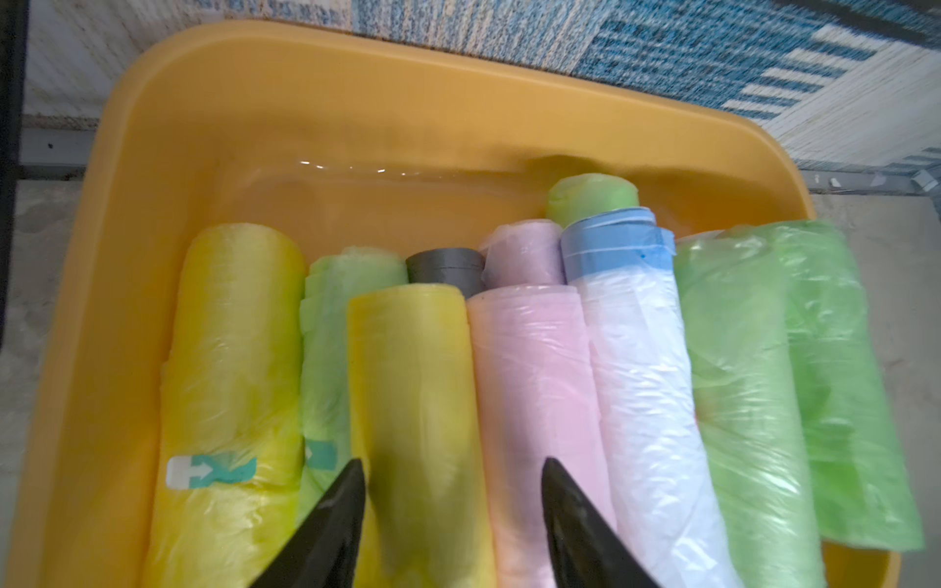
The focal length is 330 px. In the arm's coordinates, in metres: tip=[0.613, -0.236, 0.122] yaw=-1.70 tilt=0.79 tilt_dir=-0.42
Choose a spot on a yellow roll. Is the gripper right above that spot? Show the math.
Yellow roll: pixel (417, 396)
Going straight down, the gripper lands at: (455, 471)
Gap right in the image: about -0.012 m
Gap up in the image: about 0.020 m
Image right, in the arm's axes = (cos(yaw), sin(yaw)) = (cos(-1.70), sin(-1.70)) = (-0.129, -0.992)
Image up, in the arm's axes = (-sin(yaw), cos(yaw)) = (0.992, -0.129)
Move = gap right * image right + gap up * image up = -0.012 * (-0.129, -0.992) + 0.020 * (0.992, -0.129) = (0.021, 0.009) m
New position = tip + move = (0.613, -0.236) + (0.021, 0.009) = (0.634, -0.227) m
Distance to move = sqrt(0.021^2 + 0.009^2) = 0.023 m
Lined up (within 0.02 m)? 0.023 >= 0.02, so no
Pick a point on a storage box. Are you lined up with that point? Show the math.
Storage box: pixel (203, 102)
Going straight down, the gripper lands at: (455, 471)
Gap right in the image: about -0.095 m
Gap up in the image: about 0.125 m
Image right, in the arm's axes = (cos(yaw), sin(yaw)) = (cos(-1.70), sin(-1.70)) = (-0.129, -0.992)
Image up, in the arm's axes = (-sin(yaw), cos(yaw)) = (0.992, -0.129)
Move = gap right * image right + gap up * image up = -0.095 * (-0.129, -0.992) + 0.125 * (0.992, -0.129) = (0.136, 0.078) m
New position = tip + move = (0.613, -0.236) + (0.136, 0.078) = (0.749, -0.158) m
Distance to move = sqrt(0.136^2 + 0.078^2) = 0.157 m
Lined up (within 0.02 m)? 0.157 >= 0.02, so no
